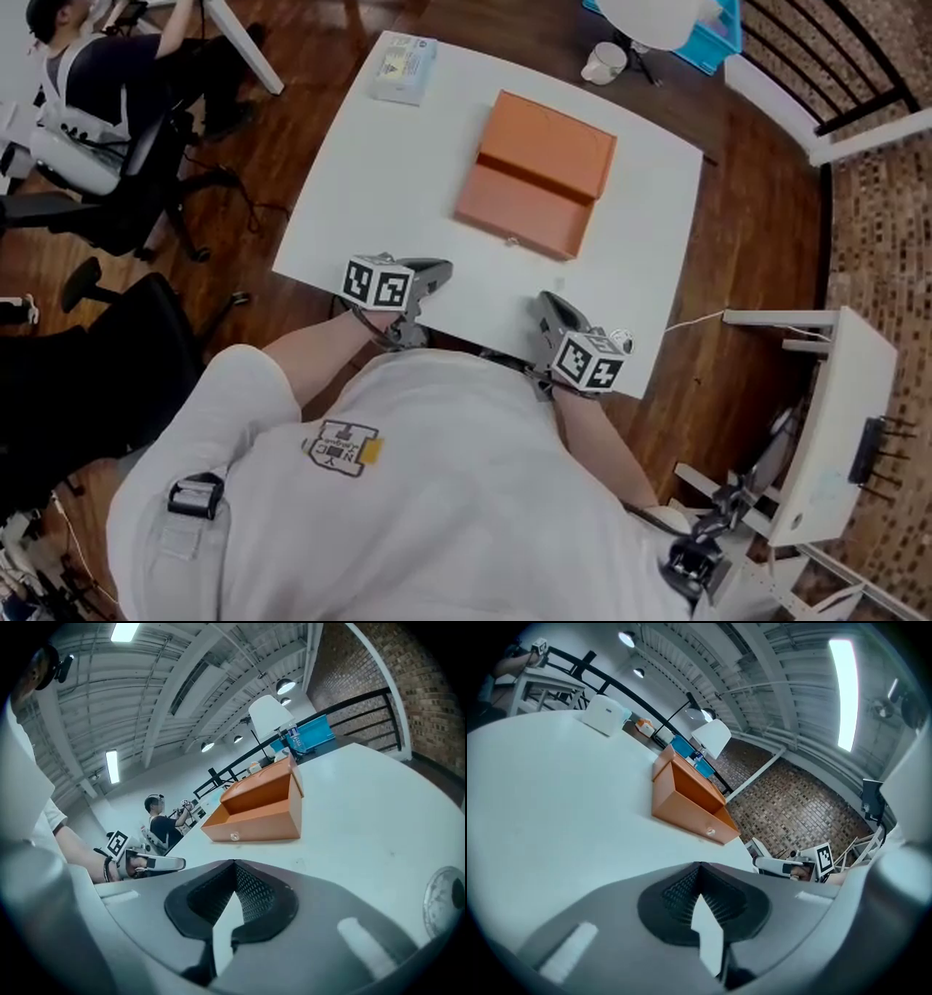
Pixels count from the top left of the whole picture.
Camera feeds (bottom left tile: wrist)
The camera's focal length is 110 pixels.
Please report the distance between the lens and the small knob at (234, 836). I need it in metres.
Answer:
0.226 m
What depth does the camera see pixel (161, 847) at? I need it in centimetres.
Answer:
114.3 cm
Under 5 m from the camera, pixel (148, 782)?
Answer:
Yes
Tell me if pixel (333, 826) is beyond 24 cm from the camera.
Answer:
No
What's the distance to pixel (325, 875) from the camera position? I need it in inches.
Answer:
3.5 in
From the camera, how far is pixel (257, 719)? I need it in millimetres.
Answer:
475 mm
